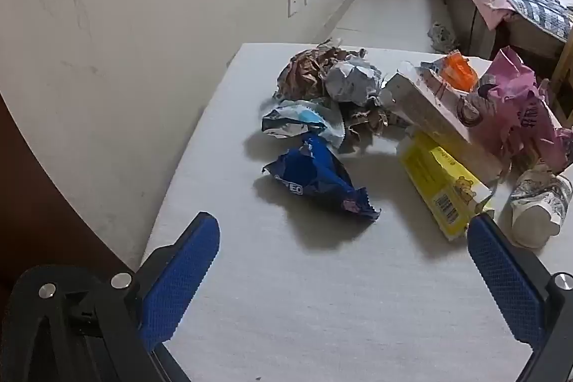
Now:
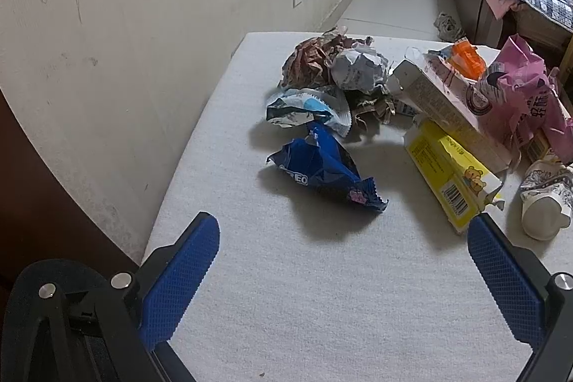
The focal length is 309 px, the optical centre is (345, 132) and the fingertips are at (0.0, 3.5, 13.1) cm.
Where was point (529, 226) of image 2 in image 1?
[519, 234]
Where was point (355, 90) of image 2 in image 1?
[349, 102]
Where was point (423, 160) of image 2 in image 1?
[415, 171]
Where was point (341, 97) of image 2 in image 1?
[335, 108]
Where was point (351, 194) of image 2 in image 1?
[344, 204]
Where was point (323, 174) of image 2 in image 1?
[318, 184]
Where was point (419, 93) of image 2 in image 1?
[411, 105]
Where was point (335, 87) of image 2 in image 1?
[329, 99]
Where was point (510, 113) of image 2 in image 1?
[501, 124]
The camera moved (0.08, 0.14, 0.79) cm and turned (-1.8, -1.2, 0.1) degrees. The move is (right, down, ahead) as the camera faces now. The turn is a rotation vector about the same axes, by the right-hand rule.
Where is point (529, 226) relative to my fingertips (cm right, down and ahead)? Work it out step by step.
Match in image 1: (519, 234)
Lens distortion: too large to triangulate
Depth by eye ≈ 24.7 cm
Right of the camera ≈ 17.6 cm
Down from the camera ≈ 9.0 cm
From the fingertips = (right, down, depth) - fingertips = (17.6, 9.0, 24.7) - (0.0, 3.5, 13.1) = (17.6, 5.5, 11.6) cm
If I closed now, would that point be between the fingertips? no
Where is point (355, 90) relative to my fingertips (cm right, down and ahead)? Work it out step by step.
Match in image 1: (349, 102)
Lens distortion: small
With the camera's turn undone = (349, 102) rotated by (1.8, 1.2, -0.1) degrees = (355, 92)
Shift in y = 92 - 90 = 2 px, too small to triangulate
Depth by eye ≈ 35.4 cm
Right of the camera = (x - centre x) · depth / focal length = (355 - 345) · 35.4 / 309 = 1.1 cm
Down from the camera = (y - centre y) · depth / focal length = (90 - 132) · 35.4 / 309 = -4.8 cm
From the fingertips = (right, down, depth) - fingertips = (1.1, -4.8, 35.4) - (0.0, 3.5, 13.1) = (1.1, -8.3, 22.3) cm
If I closed now, would that point be between the fingertips? no
